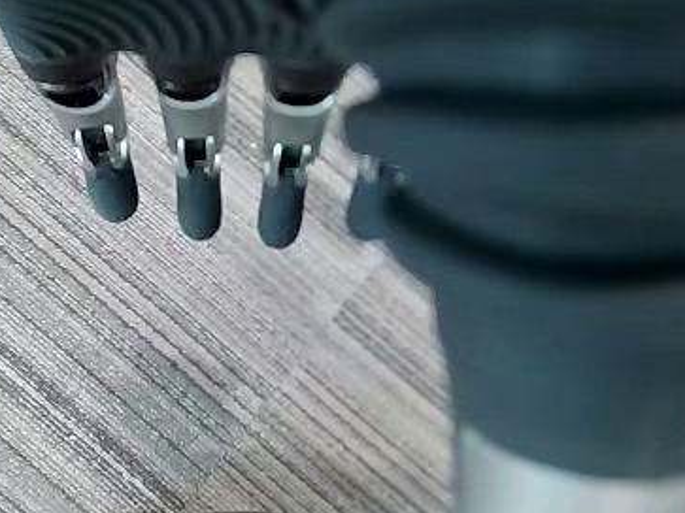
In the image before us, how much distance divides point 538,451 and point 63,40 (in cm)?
8.7

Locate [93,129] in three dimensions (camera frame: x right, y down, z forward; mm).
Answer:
(-64, -32, 151)

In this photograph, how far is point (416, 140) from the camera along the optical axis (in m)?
0.06

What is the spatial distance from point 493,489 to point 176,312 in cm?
36.8

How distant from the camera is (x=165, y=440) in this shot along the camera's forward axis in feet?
1.32

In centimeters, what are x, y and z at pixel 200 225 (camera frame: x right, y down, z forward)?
(-5.4, -1.2, 22.2)

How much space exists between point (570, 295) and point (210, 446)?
0.40 metres

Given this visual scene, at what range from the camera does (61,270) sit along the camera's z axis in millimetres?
423

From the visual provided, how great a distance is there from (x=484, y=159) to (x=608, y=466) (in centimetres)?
3.6

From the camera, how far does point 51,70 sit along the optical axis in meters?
0.11

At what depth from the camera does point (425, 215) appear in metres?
0.06

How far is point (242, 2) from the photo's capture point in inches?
2.93

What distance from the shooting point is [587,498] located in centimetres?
8.5

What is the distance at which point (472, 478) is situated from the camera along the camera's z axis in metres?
0.10

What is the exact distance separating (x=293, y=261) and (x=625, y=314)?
412 millimetres

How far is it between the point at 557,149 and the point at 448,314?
0.02 metres

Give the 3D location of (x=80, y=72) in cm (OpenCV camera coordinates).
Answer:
(-4.9, -3.4, 11.0)

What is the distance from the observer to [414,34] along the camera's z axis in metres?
0.06
